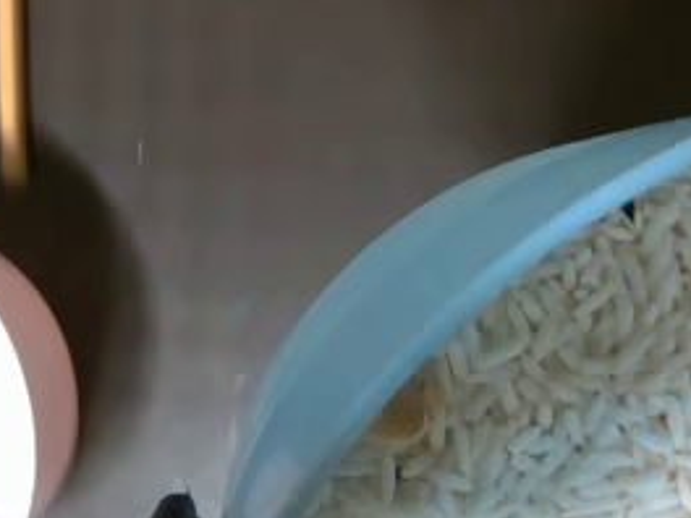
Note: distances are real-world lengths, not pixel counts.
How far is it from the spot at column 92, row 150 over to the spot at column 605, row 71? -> 137 mm
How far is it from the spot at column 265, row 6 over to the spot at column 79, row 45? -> 56 mm
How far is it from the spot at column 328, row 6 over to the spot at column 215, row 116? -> 42 mm
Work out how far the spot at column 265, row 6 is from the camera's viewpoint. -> 228 mm
